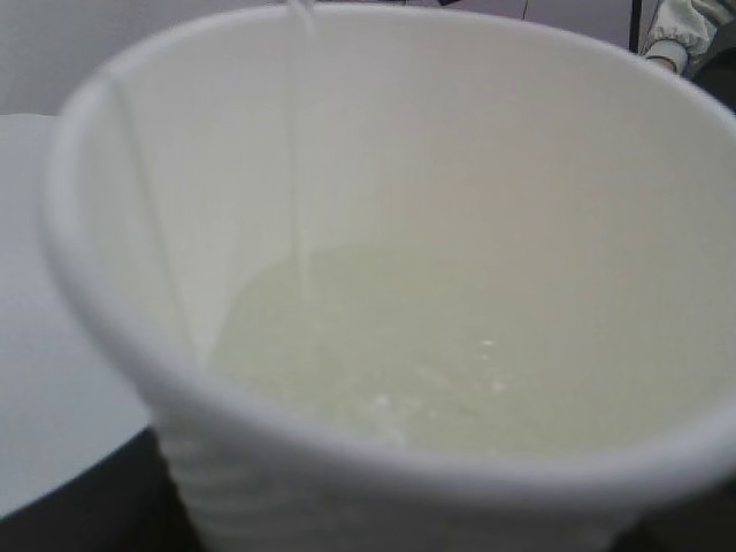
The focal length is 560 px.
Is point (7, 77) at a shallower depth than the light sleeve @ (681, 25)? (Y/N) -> Y
